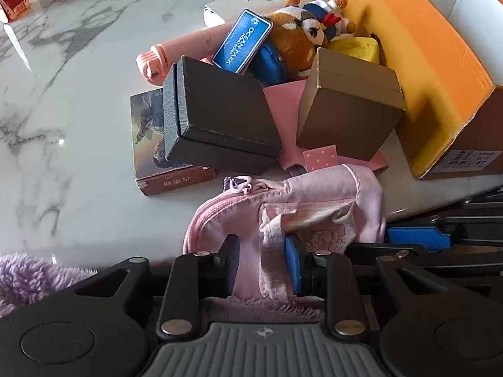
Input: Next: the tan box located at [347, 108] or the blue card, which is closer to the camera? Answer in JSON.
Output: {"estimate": "tan box"}
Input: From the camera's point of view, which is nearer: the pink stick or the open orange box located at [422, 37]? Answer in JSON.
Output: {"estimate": "open orange box"}
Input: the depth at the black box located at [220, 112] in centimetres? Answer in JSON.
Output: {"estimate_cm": 17.7}
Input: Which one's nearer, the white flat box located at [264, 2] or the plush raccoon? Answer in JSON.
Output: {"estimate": "plush raccoon"}
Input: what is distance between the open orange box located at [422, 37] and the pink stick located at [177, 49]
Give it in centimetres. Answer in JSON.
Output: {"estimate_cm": 19.9}
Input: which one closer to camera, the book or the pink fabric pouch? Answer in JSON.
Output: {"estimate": "pink fabric pouch"}
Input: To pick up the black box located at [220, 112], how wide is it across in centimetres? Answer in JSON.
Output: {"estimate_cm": 7.8}
